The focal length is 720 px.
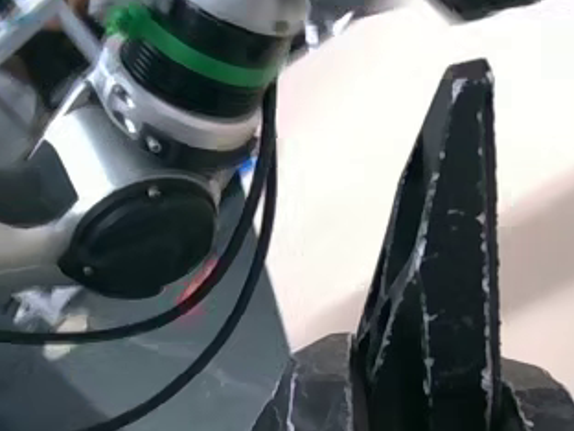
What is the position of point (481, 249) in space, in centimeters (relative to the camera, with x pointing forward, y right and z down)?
(7.2, 2.0, 0.3)

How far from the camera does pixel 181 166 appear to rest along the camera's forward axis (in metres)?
0.30

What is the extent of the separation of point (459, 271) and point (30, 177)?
0.845 feet

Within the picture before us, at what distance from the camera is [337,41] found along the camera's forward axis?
0.68 meters

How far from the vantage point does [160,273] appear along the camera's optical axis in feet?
1.03

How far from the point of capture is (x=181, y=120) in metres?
0.28

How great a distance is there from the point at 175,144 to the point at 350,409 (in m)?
0.23

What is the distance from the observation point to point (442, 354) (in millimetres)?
70

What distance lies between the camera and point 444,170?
0.07 meters

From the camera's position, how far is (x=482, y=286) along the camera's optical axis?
0.07 metres

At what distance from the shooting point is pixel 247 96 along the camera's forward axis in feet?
0.93

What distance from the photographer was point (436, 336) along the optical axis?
70 mm

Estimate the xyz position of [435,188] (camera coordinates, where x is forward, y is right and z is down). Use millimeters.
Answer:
(73, 15, -3)

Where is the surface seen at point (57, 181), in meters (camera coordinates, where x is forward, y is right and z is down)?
(0.297, -0.088, -0.013)

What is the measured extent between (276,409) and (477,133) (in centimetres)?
3.5

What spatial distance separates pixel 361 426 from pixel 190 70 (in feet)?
0.71
